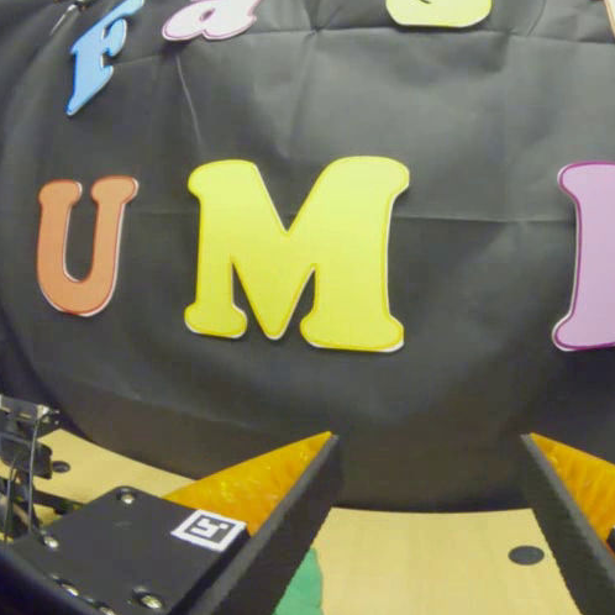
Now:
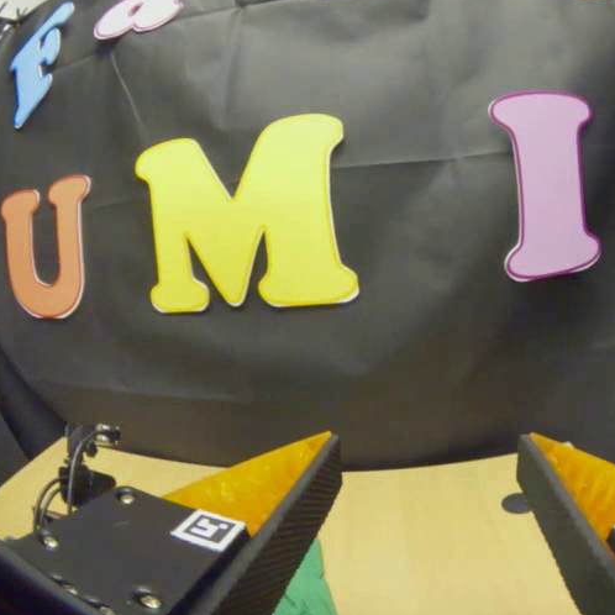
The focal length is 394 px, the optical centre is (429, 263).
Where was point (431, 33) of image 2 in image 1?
[505, 87]
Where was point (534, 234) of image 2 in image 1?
[584, 305]
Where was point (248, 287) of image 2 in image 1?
[290, 322]
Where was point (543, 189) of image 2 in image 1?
[599, 259]
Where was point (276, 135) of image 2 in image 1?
[339, 173]
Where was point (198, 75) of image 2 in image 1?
[265, 96]
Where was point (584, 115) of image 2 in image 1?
out of view
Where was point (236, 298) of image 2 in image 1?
[275, 331]
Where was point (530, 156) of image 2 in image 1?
[591, 228]
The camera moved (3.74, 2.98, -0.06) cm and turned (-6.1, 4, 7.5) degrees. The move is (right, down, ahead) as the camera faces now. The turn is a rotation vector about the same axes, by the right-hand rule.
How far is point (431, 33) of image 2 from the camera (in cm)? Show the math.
In image 1: (505, 87)
Lens distortion: too large to triangulate
Depth ≈ 56.4 cm
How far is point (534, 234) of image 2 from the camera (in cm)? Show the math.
In image 1: (584, 305)
Lens distortion: too large to triangulate
Depth ≈ 57.0 cm
